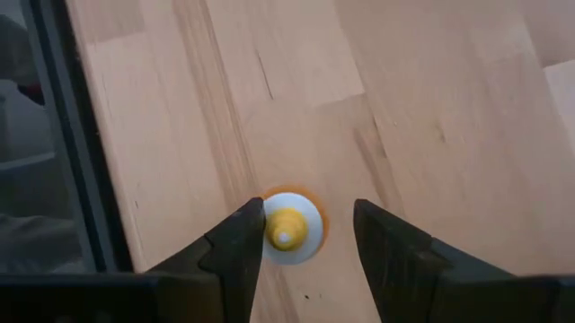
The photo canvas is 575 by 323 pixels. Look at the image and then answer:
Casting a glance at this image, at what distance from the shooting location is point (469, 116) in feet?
0.708

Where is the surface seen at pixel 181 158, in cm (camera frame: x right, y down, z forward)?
(-7.3, -0.2, 20.0)

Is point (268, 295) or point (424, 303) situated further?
point (268, 295)

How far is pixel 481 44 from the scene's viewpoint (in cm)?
22.0

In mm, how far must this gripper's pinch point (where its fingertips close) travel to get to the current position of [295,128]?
106

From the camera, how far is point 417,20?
218 millimetres

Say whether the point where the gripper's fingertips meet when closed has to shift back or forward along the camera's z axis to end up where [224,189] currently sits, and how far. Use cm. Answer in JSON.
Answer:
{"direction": "forward", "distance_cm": 9.1}

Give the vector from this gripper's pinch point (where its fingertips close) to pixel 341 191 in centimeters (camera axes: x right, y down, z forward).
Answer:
(2.8, 0.3, 9.7)

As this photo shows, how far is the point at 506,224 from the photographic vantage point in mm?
212

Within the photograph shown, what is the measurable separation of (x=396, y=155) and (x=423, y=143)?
23 millimetres

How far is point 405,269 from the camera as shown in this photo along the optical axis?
0.075 meters

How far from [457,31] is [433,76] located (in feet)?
0.135

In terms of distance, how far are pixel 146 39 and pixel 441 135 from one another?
0.223 meters

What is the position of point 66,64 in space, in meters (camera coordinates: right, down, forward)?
(-0.150, -0.066, 0.196)

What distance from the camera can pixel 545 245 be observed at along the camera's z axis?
0.700ft

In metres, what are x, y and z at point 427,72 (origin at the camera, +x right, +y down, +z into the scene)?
(0.104, -0.067, 0.216)

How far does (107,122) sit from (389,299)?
0.663ft

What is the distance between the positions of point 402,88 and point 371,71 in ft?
0.087

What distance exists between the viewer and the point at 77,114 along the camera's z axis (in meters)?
0.193

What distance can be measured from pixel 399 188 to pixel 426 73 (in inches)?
3.50

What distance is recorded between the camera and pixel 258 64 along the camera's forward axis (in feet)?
0.680

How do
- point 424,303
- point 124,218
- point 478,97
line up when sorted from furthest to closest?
1. point 478,97
2. point 124,218
3. point 424,303

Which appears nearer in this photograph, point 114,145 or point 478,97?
point 114,145

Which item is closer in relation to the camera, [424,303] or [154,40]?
[424,303]

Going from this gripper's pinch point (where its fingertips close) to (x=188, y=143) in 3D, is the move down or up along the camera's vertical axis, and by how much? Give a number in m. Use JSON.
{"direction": "up", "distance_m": 0.031}

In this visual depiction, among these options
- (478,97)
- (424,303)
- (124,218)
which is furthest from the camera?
(478,97)

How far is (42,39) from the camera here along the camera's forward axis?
0.196 meters
